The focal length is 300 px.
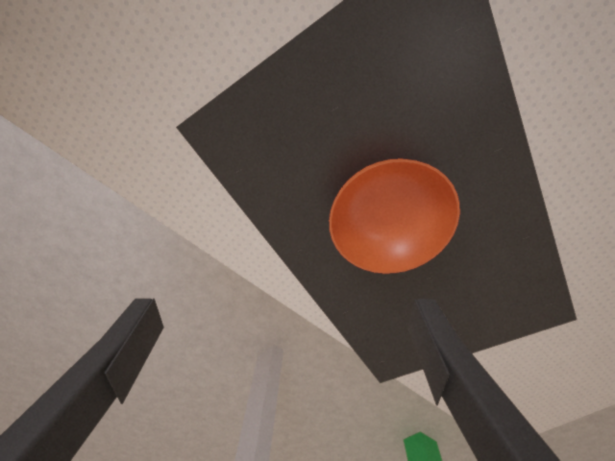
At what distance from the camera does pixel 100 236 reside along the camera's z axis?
163.8 centimetres

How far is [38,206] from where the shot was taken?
5.115 feet

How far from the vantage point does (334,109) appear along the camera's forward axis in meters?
0.409

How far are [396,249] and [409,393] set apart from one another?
2159mm

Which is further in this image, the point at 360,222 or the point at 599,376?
the point at 599,376

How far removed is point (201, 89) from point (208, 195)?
0.155m

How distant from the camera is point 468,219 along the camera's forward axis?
1.583 ft

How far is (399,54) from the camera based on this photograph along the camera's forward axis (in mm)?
375

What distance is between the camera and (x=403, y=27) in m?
0.361

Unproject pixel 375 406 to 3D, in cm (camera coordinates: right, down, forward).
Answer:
(51.7, 134.6, 230.5)

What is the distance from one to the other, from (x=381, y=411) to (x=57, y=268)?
241.9 cm

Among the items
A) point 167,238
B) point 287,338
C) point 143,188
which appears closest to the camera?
point 143,188

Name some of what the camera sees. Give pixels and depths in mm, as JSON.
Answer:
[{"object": "bowl", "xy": [394, 216], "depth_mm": 481}]

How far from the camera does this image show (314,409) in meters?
2.357

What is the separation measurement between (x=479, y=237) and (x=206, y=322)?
180.1 centimetres

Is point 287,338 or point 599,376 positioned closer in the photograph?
point 599,376

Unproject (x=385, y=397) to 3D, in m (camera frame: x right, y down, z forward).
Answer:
(0.581, 1.236, 2.240)

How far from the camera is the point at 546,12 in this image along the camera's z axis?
13.80 inches
